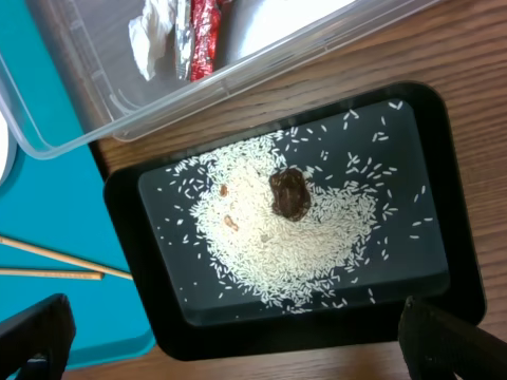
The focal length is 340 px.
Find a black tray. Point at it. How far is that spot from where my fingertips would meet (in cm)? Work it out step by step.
Where the fingertips would meet: pixel (233, 314), depth ≈ 9.5 cm
Black tray: pixel (208, 326), depth ≈ 34.6 cm
Forward = object depth − fingertip depth = 34.6 − 9.5 = 25.1 cm
Right of the fingertips ≈ -2.6 cm
Down from the fingertips ≈ 10.5 cm
Distance = √(forward² + right² + down²) = √(25.1² + (-2.6)² + 10.5²) = 27.3 cm
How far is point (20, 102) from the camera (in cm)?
23.7
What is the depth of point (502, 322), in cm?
27.6
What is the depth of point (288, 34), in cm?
26.6
